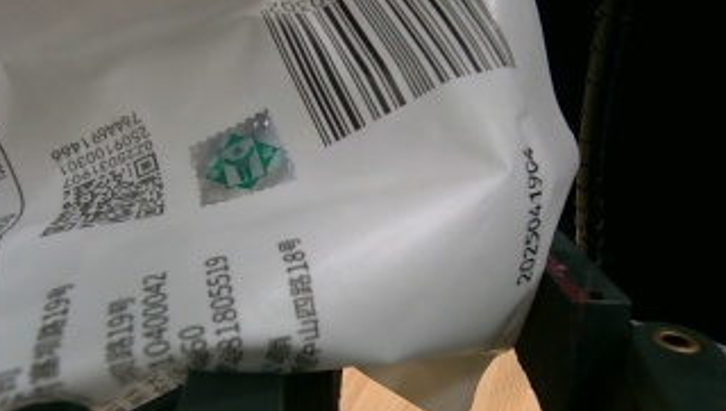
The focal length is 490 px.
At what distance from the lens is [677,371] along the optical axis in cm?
6.1

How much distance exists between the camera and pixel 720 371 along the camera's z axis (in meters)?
0.061

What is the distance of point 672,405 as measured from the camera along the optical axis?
0.055 metres

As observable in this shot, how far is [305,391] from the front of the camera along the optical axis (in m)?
0.067

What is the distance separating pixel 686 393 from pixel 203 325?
0.059m

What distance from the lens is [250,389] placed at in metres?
0.059

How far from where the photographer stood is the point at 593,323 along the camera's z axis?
67 mm

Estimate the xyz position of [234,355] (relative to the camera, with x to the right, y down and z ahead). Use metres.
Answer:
(-0.015, 0.018, 0.059)

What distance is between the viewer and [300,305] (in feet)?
0.192

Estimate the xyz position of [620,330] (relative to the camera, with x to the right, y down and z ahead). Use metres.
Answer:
(0.037, 0.018, 0.068)

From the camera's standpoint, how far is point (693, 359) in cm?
6.3

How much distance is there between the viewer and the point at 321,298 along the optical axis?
59 mm

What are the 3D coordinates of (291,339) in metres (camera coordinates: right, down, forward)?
(-0.008, 0.016, 0.058)
